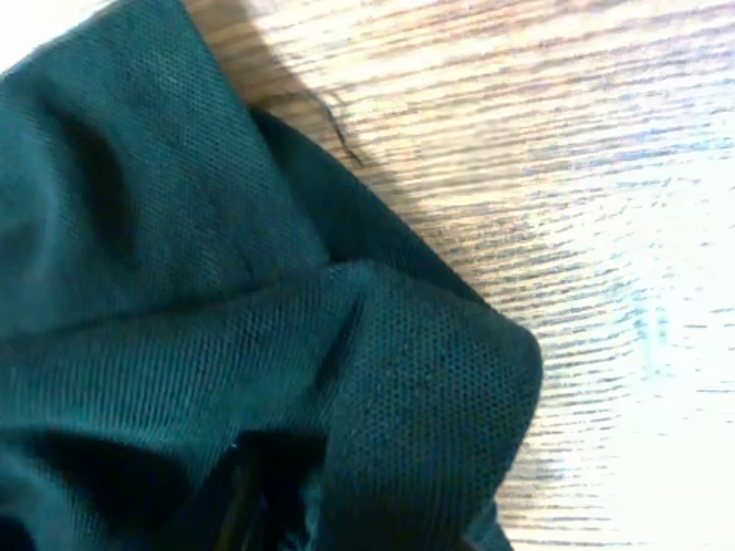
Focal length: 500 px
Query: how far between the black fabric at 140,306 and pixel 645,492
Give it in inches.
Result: Best guess: 4.2 in.
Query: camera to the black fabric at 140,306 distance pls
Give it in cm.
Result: Looks like 9.3 cm.
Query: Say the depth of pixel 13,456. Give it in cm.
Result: 9.1 cm from the camera.
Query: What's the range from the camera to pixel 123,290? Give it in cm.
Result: Looks like 9.2 cm.
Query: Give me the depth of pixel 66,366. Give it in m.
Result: 0.085 m, roughly.
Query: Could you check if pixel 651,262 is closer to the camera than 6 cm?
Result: No.
